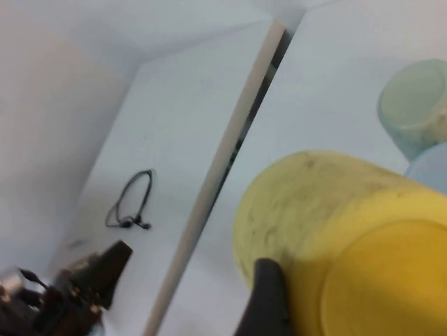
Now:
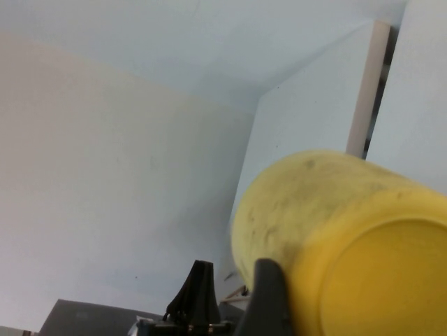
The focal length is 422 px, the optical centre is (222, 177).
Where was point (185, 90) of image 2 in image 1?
[61, 36]
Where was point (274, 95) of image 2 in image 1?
[159, 67]
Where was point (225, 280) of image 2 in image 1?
[70, 247]
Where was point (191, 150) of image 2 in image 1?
[54, 102]
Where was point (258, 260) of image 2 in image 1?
on the gripper
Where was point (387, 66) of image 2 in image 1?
[273, 67]
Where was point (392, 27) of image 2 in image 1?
[286, 31]
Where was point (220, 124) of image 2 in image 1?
[93, 84]
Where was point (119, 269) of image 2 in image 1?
out of view
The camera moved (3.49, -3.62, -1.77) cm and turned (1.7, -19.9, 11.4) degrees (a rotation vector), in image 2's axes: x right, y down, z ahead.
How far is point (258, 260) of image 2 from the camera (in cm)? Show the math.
Same point in image 1: it moves with the camera, so can't triangulate
Estimated depth ≈ 11.5 cm
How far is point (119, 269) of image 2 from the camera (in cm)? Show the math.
Same point in image 1: out of view, so can't triangulate
Estimated depth ≈ 139.1 cm
